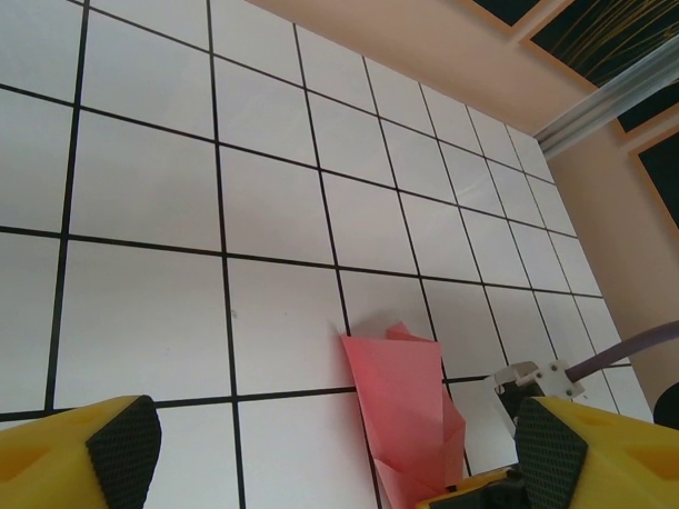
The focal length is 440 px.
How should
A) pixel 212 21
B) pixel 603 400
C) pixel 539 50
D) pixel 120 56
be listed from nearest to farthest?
pixel 120 56
pixel 212 21
pixel 603 400
pixel 539 50

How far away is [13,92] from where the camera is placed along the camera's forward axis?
0.273 metres

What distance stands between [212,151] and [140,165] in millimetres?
60

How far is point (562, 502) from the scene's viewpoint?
0.249ft

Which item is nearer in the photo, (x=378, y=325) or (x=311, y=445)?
(x=311, y=445)

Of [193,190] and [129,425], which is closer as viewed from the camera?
[129,425]

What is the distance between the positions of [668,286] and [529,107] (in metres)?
0.348

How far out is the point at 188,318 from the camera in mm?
277

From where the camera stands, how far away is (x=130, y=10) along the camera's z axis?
0.358 m

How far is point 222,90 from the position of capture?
38.1 centimetres

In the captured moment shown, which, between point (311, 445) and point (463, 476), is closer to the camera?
point (311, 445)

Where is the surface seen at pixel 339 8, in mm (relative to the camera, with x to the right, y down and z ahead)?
(0, -284, 506)

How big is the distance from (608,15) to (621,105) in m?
0.182

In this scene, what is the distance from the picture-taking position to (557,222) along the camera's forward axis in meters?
0.678

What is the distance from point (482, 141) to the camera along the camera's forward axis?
64.3 cm

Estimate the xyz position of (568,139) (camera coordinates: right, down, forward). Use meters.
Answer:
(0.409, -0.206, 0.789)

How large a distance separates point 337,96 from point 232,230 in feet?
0.756

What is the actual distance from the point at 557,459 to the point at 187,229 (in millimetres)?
274

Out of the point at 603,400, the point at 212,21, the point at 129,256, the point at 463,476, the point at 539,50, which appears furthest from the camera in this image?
the point at 539,50

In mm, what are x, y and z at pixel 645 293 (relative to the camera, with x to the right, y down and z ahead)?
(464, 60, 669)

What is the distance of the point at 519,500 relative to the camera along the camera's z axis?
0.768 feet

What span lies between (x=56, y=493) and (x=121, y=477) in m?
0.019

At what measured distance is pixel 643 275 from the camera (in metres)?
0.673
